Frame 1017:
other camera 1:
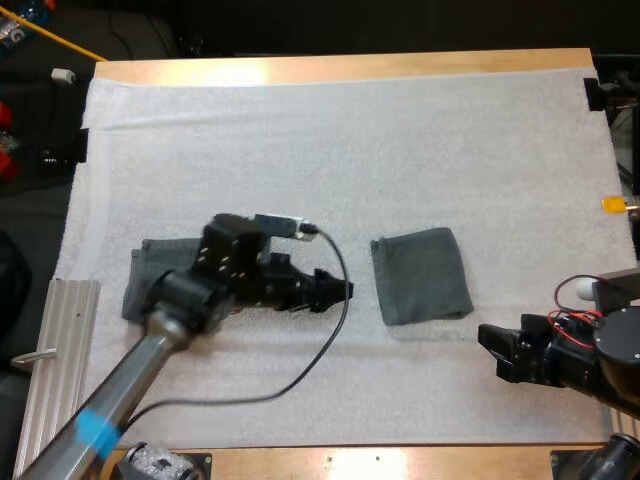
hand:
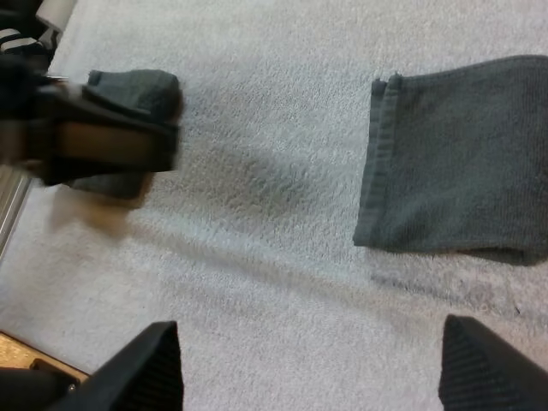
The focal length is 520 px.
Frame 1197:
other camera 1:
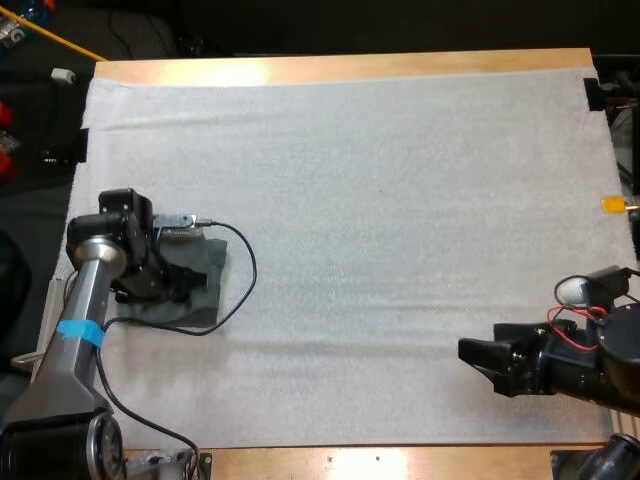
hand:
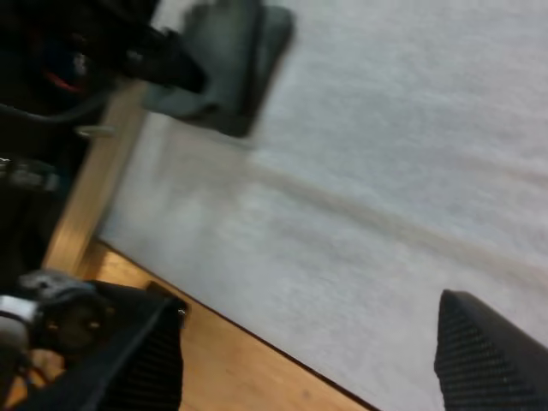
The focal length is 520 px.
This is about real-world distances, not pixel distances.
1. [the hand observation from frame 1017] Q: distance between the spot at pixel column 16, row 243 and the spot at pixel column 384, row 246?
Between the spot at pixel column 16, row 243 and the spot at pixel column 384, row 246, the distance is 45.8 cm.
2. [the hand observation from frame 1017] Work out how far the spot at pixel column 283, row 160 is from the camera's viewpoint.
The spot at pixel column 283, row 160 lies at roughly 46.2 cm from the camera.
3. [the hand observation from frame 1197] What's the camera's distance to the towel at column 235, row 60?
From the lens, the towel at column 235, row 60 is about 55.4 cm away.
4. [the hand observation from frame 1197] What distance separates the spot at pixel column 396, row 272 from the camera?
The scene depth at the spot at pixel column 396, row 272 is 40.5 cm.
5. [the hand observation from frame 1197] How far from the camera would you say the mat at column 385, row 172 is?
The estimated depth of the mat at column 385, row 172 from the camera is 43.6 cm.
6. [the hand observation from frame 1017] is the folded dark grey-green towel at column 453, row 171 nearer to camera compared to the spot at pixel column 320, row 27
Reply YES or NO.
YES
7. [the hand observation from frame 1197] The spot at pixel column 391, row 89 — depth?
The spot at pixel column 391, row 89 has a depth from the camera of 45.4 cm.
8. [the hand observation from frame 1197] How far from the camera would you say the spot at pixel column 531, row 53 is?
The distance from the camera to the spot at pixel column 531, row 53 is 39.2 cm.
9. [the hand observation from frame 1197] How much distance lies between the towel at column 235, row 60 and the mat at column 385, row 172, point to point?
The actual distance between the towel at column 235, row 60 and the mat at column 385, row 172 is close to 22.1 cm.
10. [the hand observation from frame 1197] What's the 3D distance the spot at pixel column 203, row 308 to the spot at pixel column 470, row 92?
The estimated distance from the spot at pixel column 470, row 92 to the spot at pixel column 203, row 308 is 31.4 cm.
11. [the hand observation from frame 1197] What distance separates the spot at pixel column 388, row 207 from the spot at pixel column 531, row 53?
Measured in 3D, the distance from the spot at pixel column 388, row 207 to the spot at pixel column 531, row 53 is 15.5 cm.
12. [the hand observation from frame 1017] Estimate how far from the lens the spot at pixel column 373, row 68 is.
The distance from the camera to the spot at pixel column 373, row 68 is 44.7 cm.
